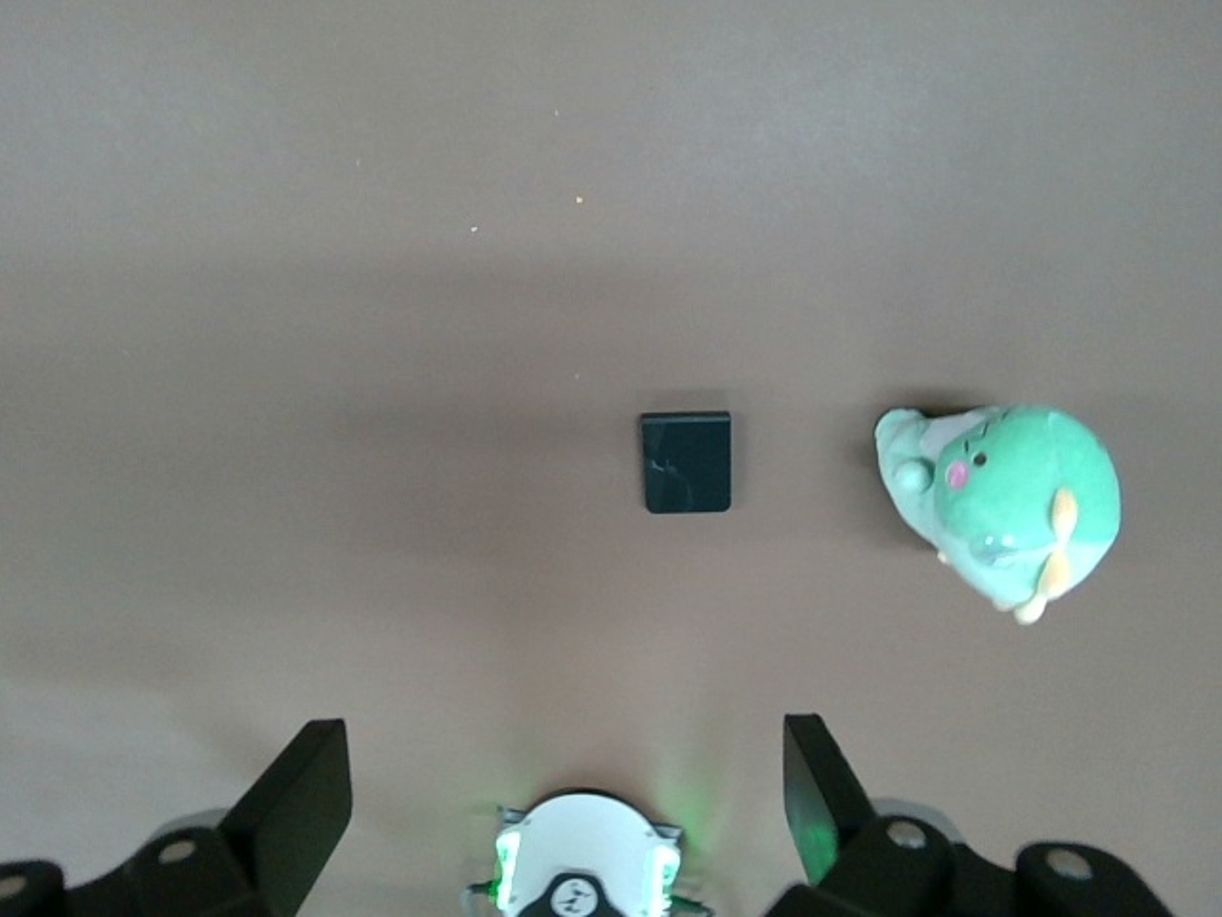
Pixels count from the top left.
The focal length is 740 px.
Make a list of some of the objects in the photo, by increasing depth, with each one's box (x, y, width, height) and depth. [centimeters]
- green plush dinosaur toy: [874, 405, 247, 220]; 42.3 cm
- black square box: [640, 413, 91, 101]; 60.1 cm

